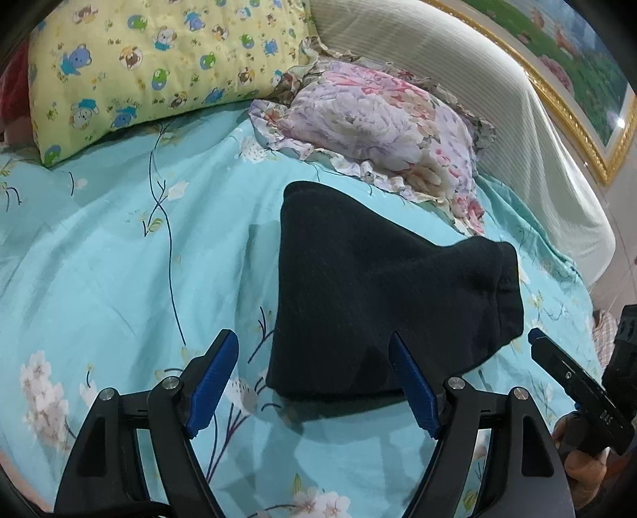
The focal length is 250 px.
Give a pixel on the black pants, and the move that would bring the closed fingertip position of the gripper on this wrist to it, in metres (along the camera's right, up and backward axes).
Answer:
(382, 295), offset (0.048, 0.016, -0.032)

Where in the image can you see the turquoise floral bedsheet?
(100,259)

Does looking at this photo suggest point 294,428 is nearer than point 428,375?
No

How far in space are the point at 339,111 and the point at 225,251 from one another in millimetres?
292

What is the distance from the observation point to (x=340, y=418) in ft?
0.483

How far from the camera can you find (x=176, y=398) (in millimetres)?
63

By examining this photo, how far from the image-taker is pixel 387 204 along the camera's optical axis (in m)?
0.330

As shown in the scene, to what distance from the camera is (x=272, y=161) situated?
299mm

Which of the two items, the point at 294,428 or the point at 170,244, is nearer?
the point at 294,428

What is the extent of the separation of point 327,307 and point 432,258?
0.102 metres

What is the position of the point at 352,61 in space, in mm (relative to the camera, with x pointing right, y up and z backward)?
(76, 398, -346)

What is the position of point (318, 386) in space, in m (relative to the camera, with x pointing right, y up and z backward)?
(0.003, -0.058, -0.111)

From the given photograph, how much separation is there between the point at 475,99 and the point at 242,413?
0.631 m

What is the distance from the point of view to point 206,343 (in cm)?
14.7

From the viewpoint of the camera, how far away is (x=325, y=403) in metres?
0.152

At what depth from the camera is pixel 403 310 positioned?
0.159 m

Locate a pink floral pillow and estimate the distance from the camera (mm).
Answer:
(382, 128), 337 mm

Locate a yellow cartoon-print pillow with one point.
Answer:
(159, 64)

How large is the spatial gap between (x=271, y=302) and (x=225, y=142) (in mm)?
203

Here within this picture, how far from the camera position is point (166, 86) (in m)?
0.186

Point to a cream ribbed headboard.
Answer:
(478, 80)

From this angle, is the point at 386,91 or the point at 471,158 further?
the point at 471,158
